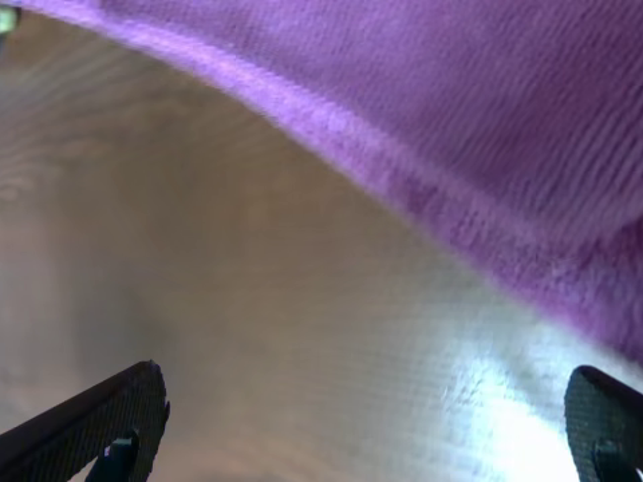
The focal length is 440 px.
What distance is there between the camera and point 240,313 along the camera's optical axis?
21.0cm

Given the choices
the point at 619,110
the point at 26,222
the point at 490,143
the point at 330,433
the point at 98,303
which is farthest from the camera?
the point at 26,222

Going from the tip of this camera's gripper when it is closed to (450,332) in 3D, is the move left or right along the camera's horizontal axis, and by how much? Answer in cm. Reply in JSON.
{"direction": "right", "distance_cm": 3.3}

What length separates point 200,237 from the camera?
0.746 ft

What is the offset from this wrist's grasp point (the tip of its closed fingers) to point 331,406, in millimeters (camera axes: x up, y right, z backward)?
(-32, -4, -80)

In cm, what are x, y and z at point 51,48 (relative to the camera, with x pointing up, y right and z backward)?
(14.2, -19.8, -33.7)

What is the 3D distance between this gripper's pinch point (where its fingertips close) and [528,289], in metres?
0.06

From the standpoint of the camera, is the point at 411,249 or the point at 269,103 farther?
the point at 269,103

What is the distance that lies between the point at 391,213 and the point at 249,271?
0.272 ft

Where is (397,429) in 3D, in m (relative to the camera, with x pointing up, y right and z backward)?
(-0.067, 0.027, -0.153)

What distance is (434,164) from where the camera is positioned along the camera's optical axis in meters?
0.13

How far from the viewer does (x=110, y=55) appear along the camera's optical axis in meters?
0.28

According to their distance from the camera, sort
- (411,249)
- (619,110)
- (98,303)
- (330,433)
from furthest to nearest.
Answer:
(98,303)
(330,433)
(411,249)
(619,110)

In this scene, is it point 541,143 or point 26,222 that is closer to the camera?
point 541,143

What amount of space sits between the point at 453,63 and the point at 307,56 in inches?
2.40

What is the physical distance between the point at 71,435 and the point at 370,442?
119mm

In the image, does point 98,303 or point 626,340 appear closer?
point 626,340

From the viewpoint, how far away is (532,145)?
11.2cm

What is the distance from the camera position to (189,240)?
0.23 m

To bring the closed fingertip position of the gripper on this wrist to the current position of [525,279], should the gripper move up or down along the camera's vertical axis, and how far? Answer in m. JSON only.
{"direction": "up", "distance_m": 0.024}

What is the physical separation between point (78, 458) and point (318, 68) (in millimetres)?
138

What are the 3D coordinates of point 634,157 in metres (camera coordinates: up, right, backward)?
(0.020, 0.075, -0.096)

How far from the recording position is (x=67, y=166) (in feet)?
1.11

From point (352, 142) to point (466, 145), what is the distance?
0.04 meters

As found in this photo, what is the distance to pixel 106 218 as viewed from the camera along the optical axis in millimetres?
302

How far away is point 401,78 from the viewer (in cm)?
13.8

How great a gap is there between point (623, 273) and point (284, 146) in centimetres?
12.7
